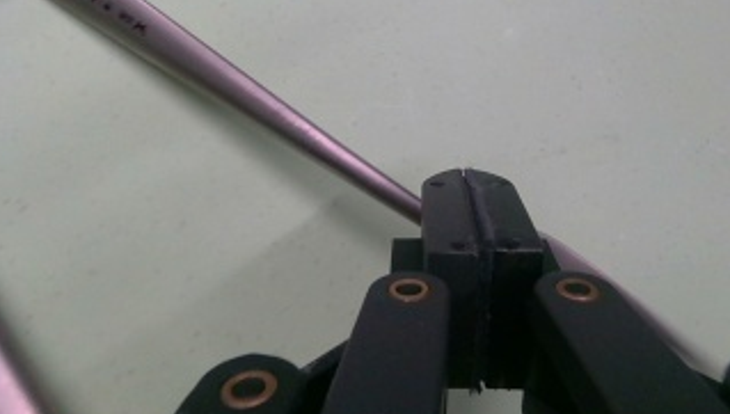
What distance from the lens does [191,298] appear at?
0.11 metres

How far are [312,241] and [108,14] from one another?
0.08 m

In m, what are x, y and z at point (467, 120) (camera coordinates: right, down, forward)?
(0.029, -0.025, 0.139)

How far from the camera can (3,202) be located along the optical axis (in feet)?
0.37

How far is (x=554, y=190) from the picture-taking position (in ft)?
0.44

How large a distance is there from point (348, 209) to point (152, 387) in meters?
0.06

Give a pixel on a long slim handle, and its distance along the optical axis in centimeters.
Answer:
(213, 74), 13.2 centimeters

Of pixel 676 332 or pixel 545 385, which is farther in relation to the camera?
pixel 676 332

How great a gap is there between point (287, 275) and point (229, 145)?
36mm

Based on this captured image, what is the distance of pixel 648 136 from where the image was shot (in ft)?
0.49

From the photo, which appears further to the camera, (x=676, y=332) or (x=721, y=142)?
(x=721, y=142)

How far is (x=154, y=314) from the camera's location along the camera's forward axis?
10.6cm

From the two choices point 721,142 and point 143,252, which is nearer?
point 143,252

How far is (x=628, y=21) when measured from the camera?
0.549 feet

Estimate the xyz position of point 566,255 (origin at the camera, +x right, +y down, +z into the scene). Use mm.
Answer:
(53, 13, 126)

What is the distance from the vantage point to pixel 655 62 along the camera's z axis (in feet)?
0.53

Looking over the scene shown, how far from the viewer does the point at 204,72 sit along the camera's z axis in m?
0.13

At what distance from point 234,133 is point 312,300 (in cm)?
4.6
